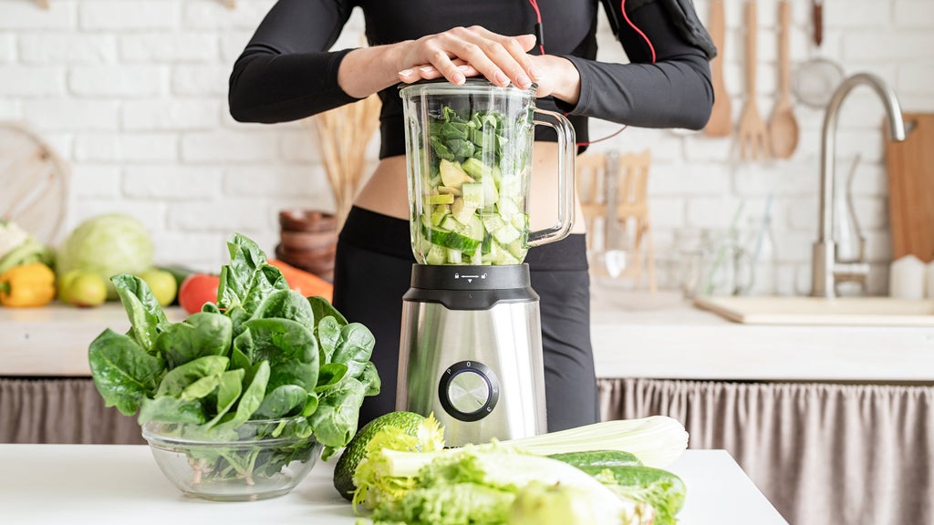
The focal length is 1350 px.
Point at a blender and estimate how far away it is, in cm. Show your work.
Position in the image: (474, 259)
Edge pixels: (472, 441), (477, 79)
Size in pixels = sqrt((477 - 472)^2 + (441 - 79)^2) = 362 px
Physical size: about 39.1 cm
Depth = focal length * physical size / size in pixels = 1350 * 39.1 / 362 = 145.8 cm
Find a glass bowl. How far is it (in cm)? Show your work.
Position in the image: (234, 457)
Edge pixels: (152, 455), (316, 458)
Size in pixels = sqrt((316 - 152)^2 + (458 - 455)^2) = 164 px
Physical size: about 16.1 cm
Depth = focal length * physical size / size in pixels = 1350 * 16.1 / 164 = 132.5 cm
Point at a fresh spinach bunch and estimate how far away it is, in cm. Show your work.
Position in the image: (239, 360)
Edge pixels: (90, 348), (377, 374)
Size in pixels = sqrt((377 - 90)^2 + (374 - 348)^2) = 288 px
Physical size: about 27.6 cm
Depth = focal length * physical size / size in pixels = 1350 * 27.6 / 288 = 129.4 cm
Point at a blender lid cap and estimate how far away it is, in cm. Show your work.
Position in the image: (467, 84)
Edge pixels: (396, 84), (536, 86)
Size in pixels = sqrt((536 - 396)^2 + (86 - 84)^2) = 140 px
Physical size: about 15.5 cm
Depth = focal length * physical size / size in pixels = 1350 * 15.5 / 140 = 149.5 cm
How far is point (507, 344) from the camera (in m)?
1.44
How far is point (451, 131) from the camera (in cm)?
146.1
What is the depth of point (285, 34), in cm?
191.6
